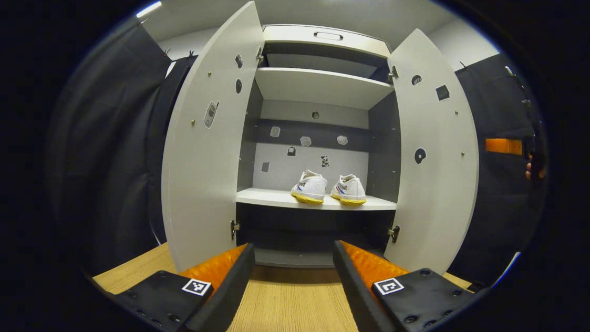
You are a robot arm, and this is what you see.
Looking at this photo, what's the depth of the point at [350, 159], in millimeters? 730
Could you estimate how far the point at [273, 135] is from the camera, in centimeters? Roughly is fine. 72
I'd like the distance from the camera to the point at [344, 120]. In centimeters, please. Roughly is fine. 73
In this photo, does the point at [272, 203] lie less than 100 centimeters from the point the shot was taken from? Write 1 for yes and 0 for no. 1
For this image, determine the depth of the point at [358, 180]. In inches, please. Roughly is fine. 16
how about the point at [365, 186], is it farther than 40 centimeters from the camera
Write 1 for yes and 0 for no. 1
